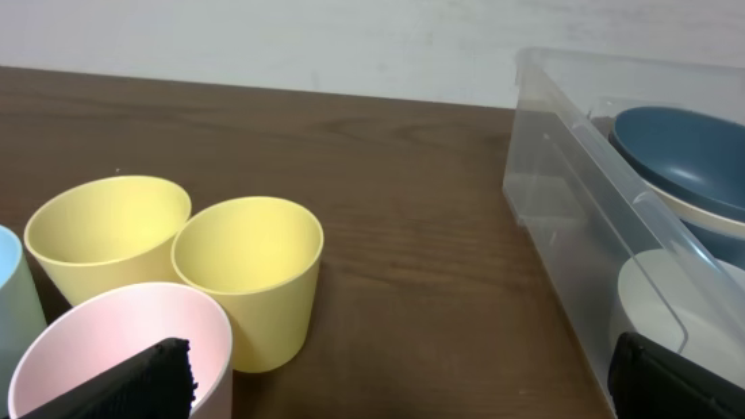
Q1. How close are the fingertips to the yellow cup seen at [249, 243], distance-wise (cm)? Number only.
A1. 20.0

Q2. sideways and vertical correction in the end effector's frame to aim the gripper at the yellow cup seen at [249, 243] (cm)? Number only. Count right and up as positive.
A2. [-8.9, -7.1]

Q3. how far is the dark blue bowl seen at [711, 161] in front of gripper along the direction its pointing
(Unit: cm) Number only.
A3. 31.1

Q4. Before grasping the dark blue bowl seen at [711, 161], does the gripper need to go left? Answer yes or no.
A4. No.

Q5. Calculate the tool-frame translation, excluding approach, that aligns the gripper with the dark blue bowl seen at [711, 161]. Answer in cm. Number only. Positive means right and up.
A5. [29.7, -7.1]

